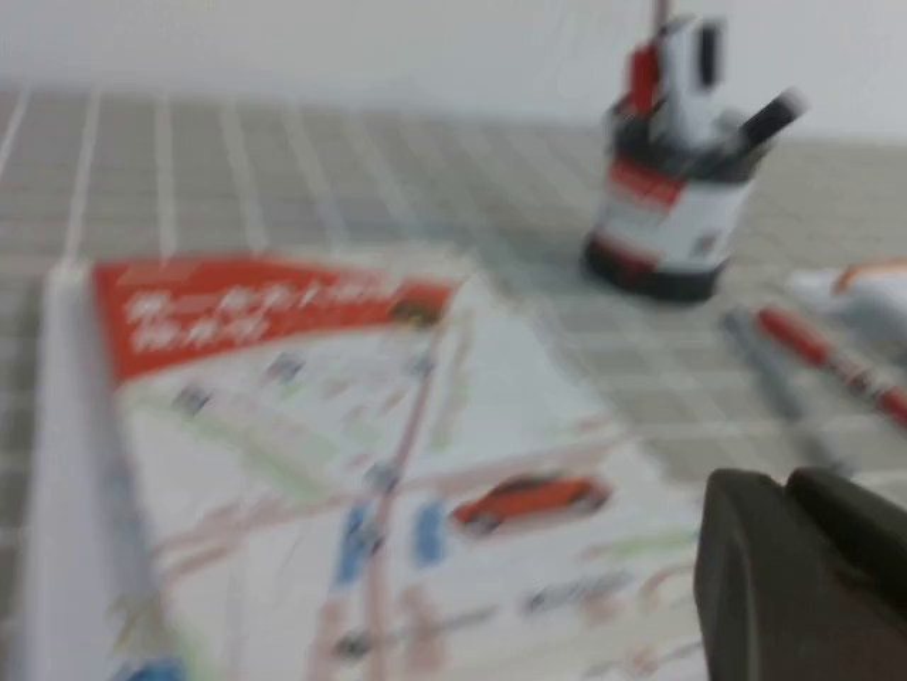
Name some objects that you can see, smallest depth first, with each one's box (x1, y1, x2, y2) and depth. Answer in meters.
- white red book: [92, 251, 702, 681], 0.286 m
- black marker: [738, 91, 805, 153], 0.442 m
- gray pen: [720, 306, 855, 477], 0.459 m
- red marker: [755, 305, 907, 427], 0.480 m
- white plastic object: [659, 17, 721, 152], 0.486 m
- red marker: [629, 45, 659, 118], 0.492 m

